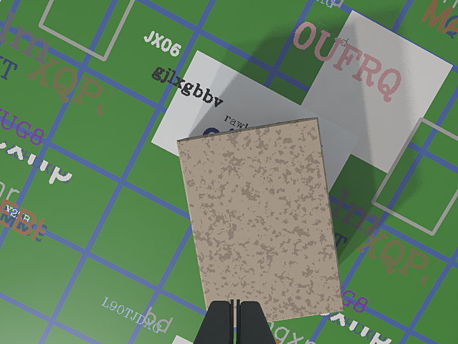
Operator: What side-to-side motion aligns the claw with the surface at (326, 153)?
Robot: right: 45 mm
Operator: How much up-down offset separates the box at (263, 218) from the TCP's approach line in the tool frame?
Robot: up: 14 mm
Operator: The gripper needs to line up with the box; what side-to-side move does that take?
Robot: right: 12 mm
